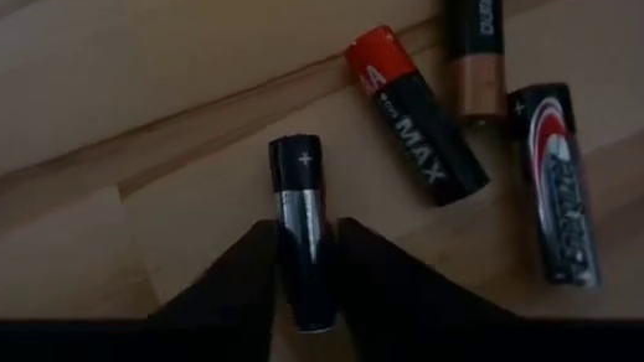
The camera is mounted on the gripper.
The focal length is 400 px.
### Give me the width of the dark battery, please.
0.5 inches

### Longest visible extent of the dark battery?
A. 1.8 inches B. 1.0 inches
A

